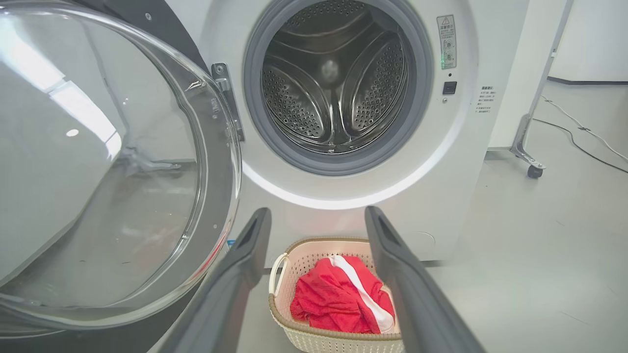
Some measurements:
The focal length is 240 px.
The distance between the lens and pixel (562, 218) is 782 millimeters.
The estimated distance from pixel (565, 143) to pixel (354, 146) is 1486 millimeters.
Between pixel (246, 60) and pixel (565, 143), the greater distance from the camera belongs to pixel (565, 143).
